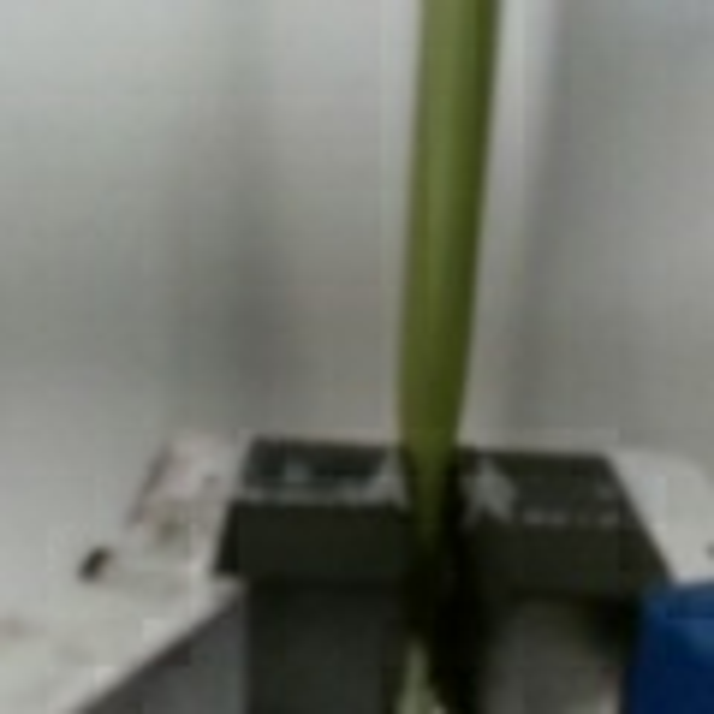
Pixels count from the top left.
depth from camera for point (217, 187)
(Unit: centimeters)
~28.2 cm

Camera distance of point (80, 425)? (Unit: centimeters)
~29.7 cm

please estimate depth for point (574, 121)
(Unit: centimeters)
~28.0 cm

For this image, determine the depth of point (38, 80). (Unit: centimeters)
~27.6 cm

